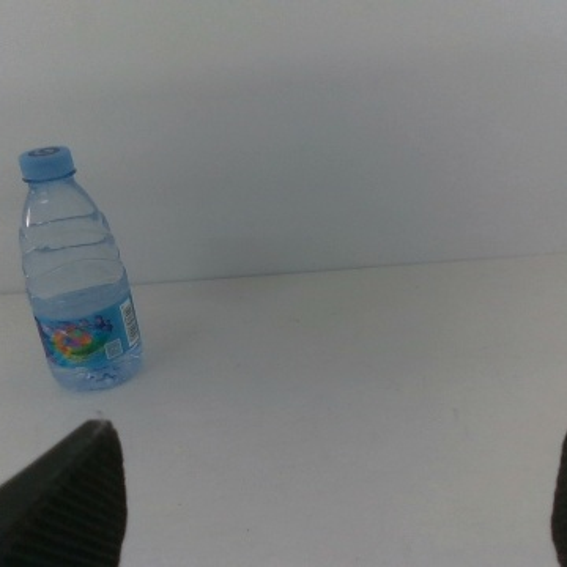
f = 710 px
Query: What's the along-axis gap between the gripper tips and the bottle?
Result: About 34.6 centimetres along the axis.
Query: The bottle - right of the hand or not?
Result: nope
